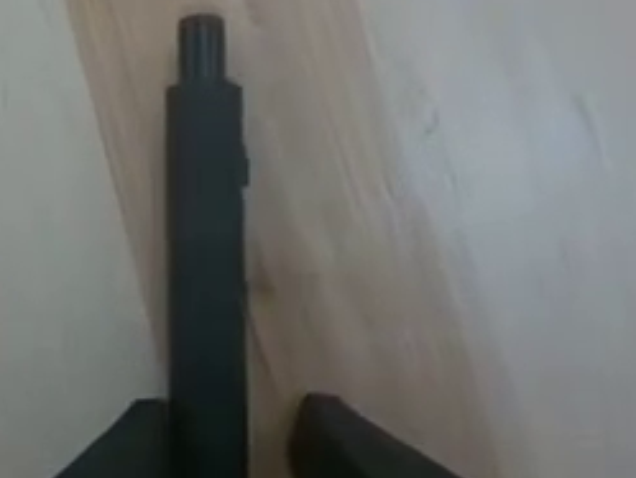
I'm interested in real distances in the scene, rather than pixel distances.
line length the point at column 425, row 290 to the point at column 243, row 215	2 centimeters
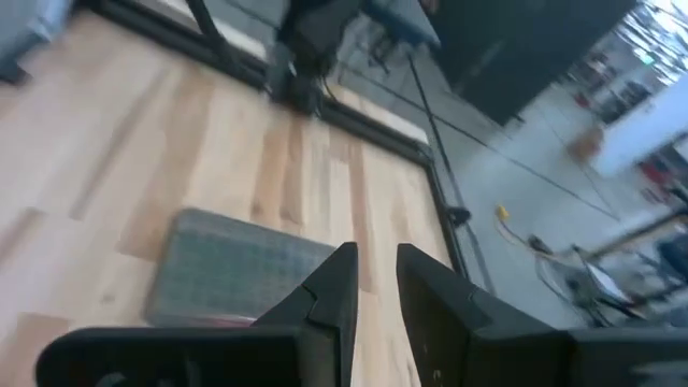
line length the point at column 602, row 214 to the point at column 625, row 61	205 centimeters
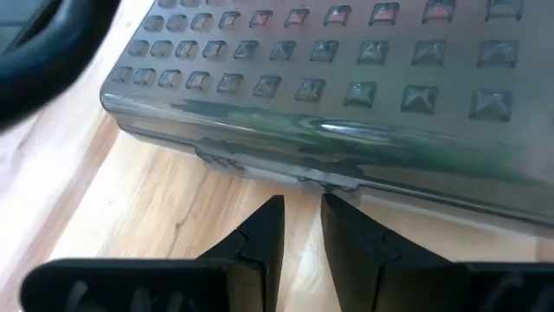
line length the point at column 347, row 204 to the point at column 431, row 234	6 centimeters
